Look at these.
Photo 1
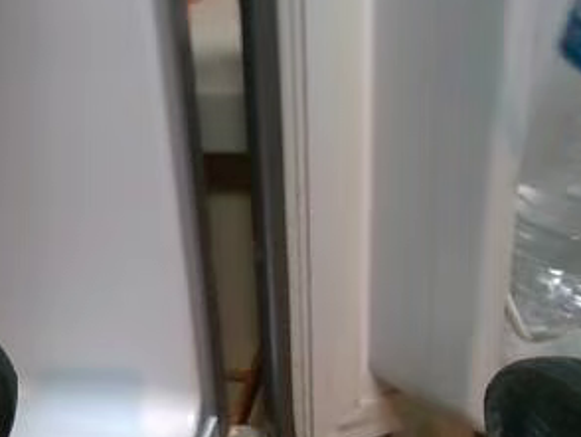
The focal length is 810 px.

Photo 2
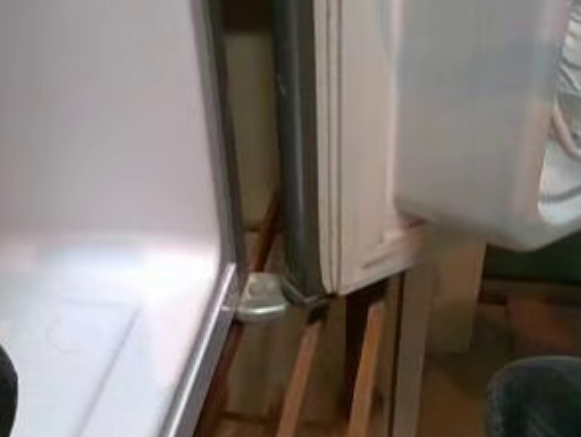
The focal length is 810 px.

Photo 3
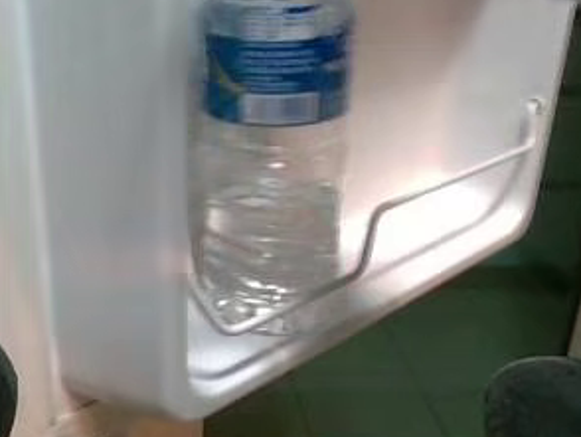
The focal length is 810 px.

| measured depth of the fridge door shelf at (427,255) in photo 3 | 440 mm |
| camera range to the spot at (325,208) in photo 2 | 341 mm |
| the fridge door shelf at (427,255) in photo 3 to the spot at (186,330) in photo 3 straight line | 181 mm |
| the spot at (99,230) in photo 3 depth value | 283 mm |
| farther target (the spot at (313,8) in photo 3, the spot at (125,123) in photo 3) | the spot at (313,8) in photo 3 |
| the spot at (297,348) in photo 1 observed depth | 336 mm |
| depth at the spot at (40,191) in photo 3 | 285 mm |
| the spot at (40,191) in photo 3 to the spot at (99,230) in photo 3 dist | 26 mm |
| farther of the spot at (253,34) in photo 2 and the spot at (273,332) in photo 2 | the spot at (273,332) in photo 2 |
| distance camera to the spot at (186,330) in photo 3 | 297 mm |
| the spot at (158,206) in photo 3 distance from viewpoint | 272 mm |
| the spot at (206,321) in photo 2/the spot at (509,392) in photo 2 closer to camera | the spot at (509,392) in photo 2 |
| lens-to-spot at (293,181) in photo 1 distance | 303 mm |
